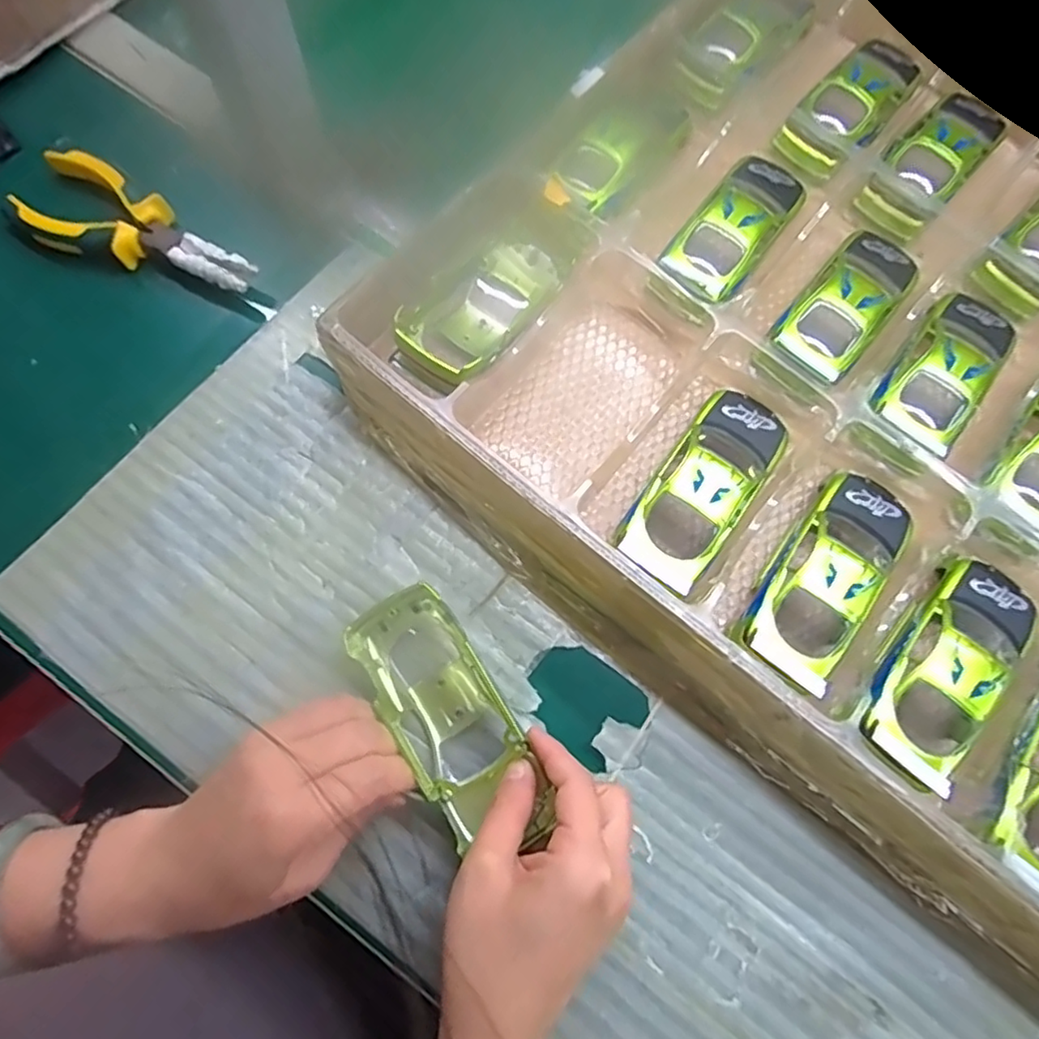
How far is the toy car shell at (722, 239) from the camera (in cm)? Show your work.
Edges: (779, 166), (687, 288)
Physical size across the line of sight ≈ 9.4 cm
Apparent size = √((779 − 687)² + (288 − 166)²) = 153 px
Focal length ≈ 620 px
Distance from the camera = focal length × physical size / apparent size = 620 × 9.4 / 153 = 38.1 cm
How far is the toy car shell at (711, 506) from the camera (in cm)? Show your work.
Edges: (763, 404), (643, 571)
Physical size across the line of sight ≈ 11.1 cm
Apparent size = √((763 − 643)² + (571 − 404)²) = 206 px
Distance from the camera = focal length × physical size / apparent size = 620 × 11.1 / 206 = 33.4 cm
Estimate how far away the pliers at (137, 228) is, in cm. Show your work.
Edges: (43, 157), (250, 282)
Physical size across the line of sight ≈ 14.8 cm
Apparent size = √((250 − 43)² + (282 − 157)²) = 242 px
Distance from the camera = focal length × physical size / apparent size = 620 × 14.8 / 242 = 37.9 cm
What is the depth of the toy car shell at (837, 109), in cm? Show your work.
Edges: (901, 51), (794, 167)
Physical size across the line of sight ≈ 10.6 cm
Apparent size = √((901 − 794)² + (167 − 51)²) = 158 px
Distance from the camera = focal length × physical size / apparent size = 620 × 10.6 / 158 = 41.6 cm
